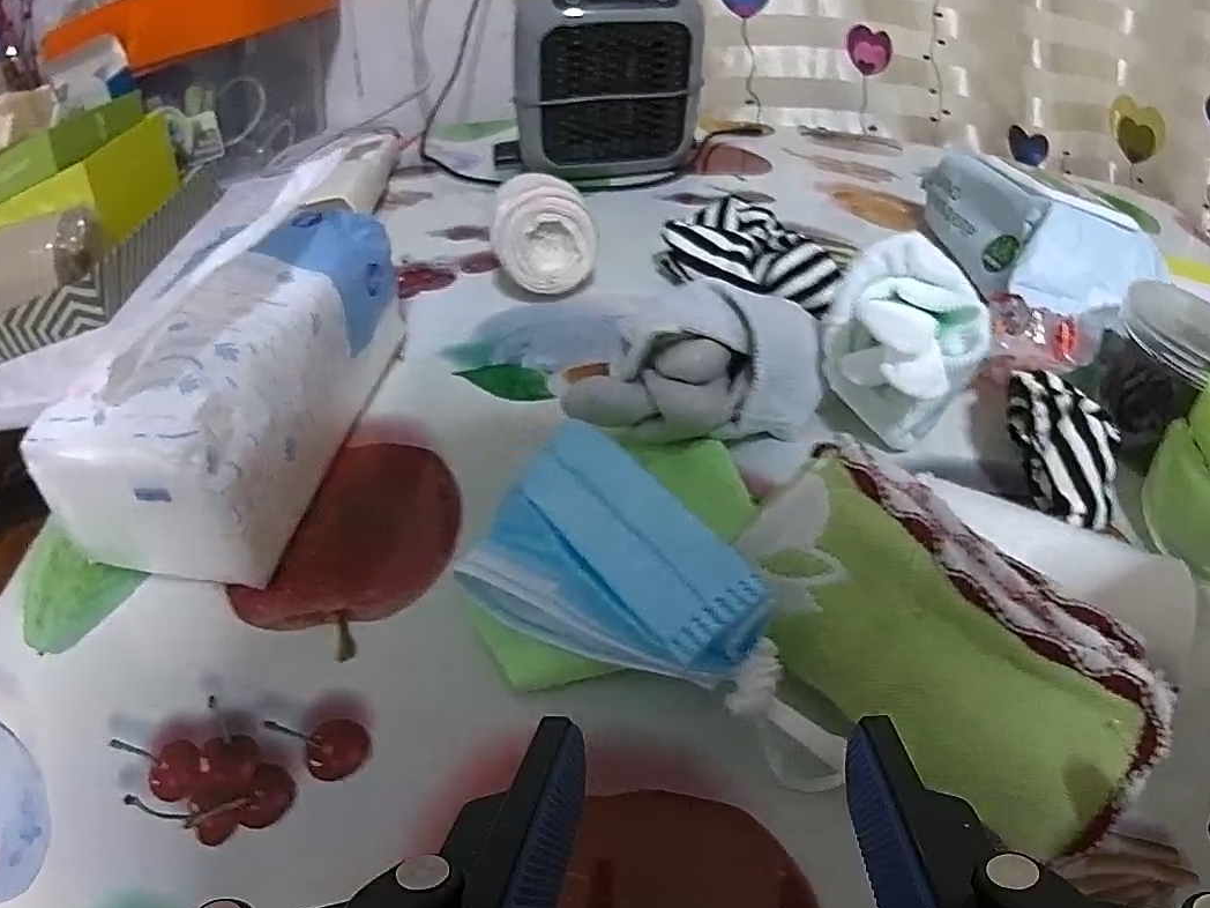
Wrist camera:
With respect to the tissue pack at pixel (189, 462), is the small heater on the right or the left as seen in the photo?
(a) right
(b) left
a
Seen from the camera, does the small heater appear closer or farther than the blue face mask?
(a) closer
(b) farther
b
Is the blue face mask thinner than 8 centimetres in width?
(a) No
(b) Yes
b
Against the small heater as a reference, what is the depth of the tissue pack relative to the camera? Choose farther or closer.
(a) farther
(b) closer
b
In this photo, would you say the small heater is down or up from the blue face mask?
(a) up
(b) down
a
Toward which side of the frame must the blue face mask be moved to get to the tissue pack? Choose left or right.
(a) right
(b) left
b
